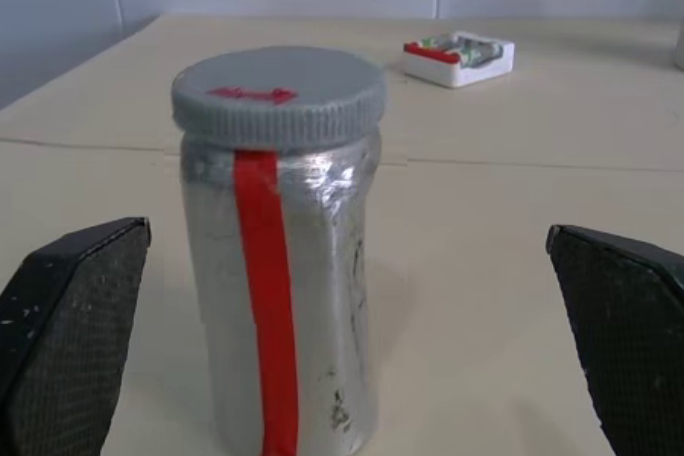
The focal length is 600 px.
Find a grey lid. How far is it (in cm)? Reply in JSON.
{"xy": [295, 99], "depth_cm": 11.8}
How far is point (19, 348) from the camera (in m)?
0.06
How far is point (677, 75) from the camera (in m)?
0.45
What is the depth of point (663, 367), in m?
0.07
